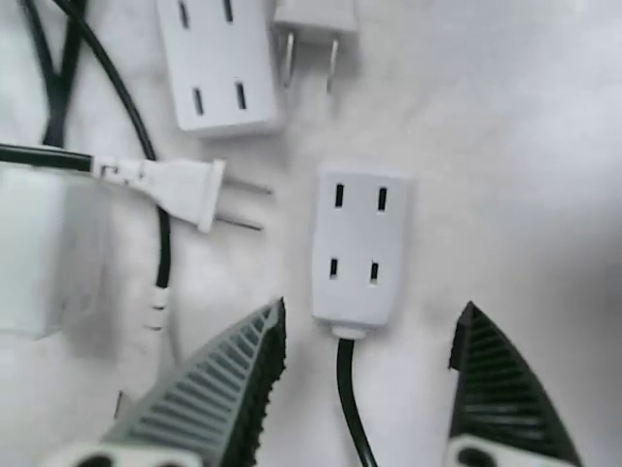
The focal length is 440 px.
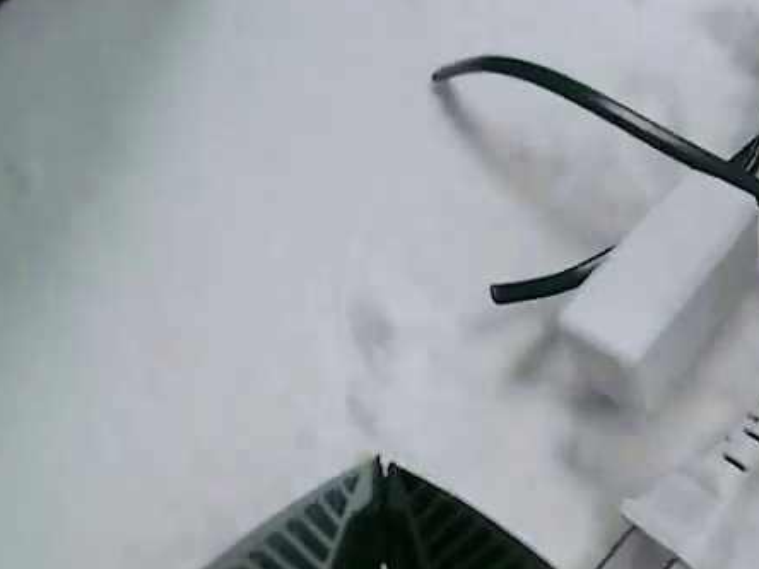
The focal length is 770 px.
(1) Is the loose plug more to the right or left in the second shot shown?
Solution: right
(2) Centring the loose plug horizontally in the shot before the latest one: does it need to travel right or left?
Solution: right
